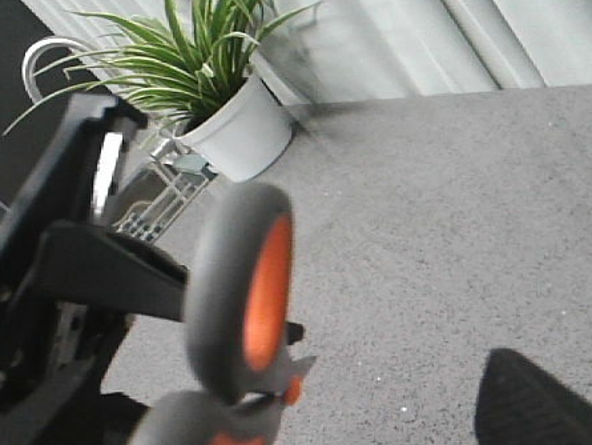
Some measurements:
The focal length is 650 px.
Question: How far back from the lens is pixel (286, 37)?
Answer: 106.0 centimetres

Question: Which one is closer up, pixel (60, 285) or pixel (313, 391)?
Answer: Pixel (60, 285)

Question: Tell me if pixel (471, 115) is nearer to the camera than 30 centimetres. (Y/N)
Answer: N

Question: If I'm looking through this camera, how far away is pixel (385, 235)?
Answer: 70.8 centimetres

Question: Roughly how far is pixel (476, 328) from pixel (385, 235) in the actual scene?
Answer: 20.6 centimetres

Question: I want the one farther from the camera, pixel (262, 408) or pixel (476, 328).
Answer: Pixel (476, 328)

Question: What distance is there between pixel (286, 37) and pixel (262, 408)?
Answer: 97.6 centimetres

